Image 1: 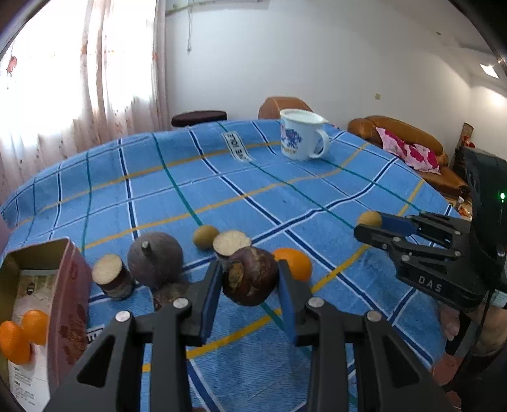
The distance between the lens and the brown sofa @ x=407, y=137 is one hundred ninety-seven centimetres.
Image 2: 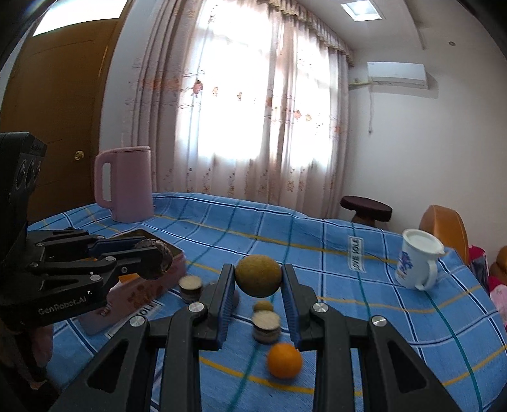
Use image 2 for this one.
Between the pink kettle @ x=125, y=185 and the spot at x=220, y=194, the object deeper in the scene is the spot at x=220, y=194.
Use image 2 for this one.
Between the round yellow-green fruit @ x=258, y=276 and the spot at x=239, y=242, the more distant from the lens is the spot at x=239, y=242.
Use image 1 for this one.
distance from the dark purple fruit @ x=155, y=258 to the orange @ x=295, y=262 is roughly eleven centimetres
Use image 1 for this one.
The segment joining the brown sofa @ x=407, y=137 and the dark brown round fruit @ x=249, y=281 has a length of three hundred centimetres.
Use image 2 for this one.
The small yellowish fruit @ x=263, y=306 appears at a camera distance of twenty-three centimetres.
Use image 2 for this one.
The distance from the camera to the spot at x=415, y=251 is twenty-six centimetres.
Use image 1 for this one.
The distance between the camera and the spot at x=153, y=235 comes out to fifteen centimetres.
